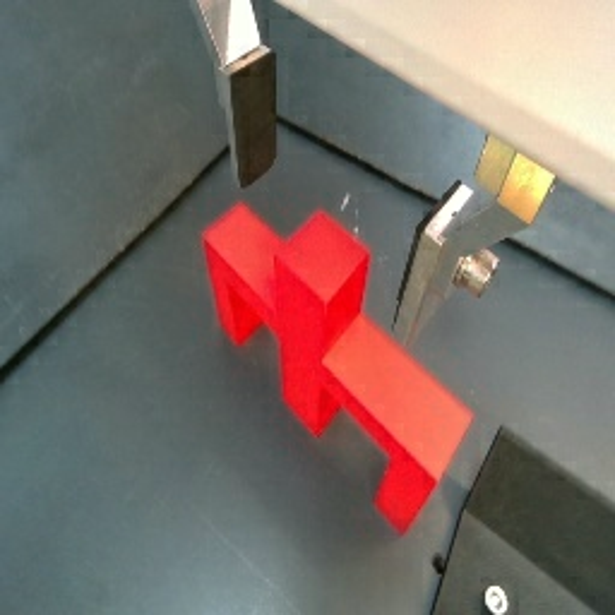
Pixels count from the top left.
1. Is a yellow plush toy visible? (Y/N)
N
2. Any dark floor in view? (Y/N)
Y
